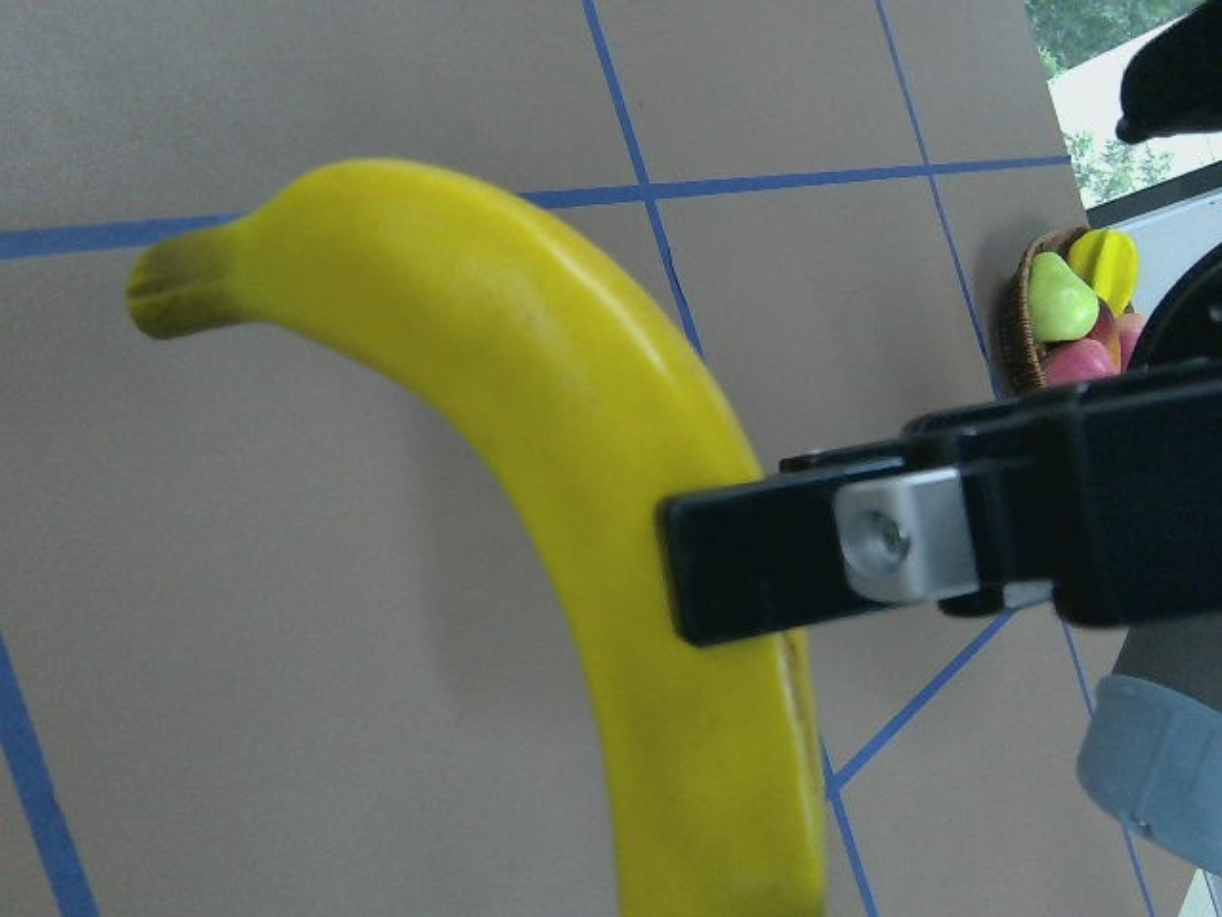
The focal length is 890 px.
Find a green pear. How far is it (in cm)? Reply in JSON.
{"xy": [1062, 304], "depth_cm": 81.2}
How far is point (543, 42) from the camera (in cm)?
51.7
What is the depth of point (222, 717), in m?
0.338
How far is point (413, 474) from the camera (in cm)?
41.1
